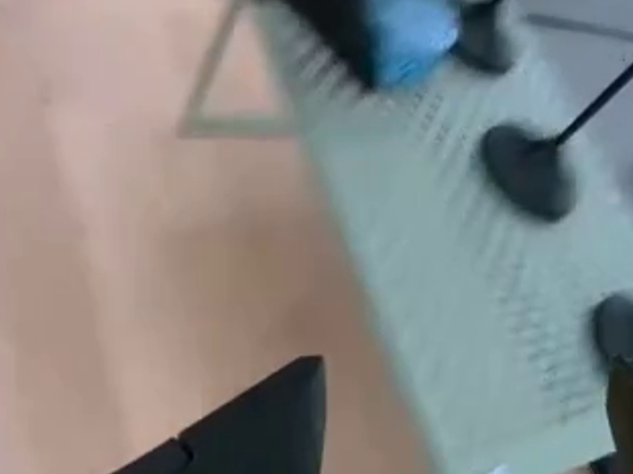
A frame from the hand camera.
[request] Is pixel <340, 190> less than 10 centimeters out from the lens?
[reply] Nope
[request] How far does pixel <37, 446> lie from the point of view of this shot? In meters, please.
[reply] I'd say 0.339 meters.
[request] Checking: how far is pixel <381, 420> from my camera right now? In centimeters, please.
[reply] 41.5 centimeters.
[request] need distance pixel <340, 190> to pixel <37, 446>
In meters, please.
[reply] About 0.195 meters, straight-line.
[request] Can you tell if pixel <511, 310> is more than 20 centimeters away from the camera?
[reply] Yep
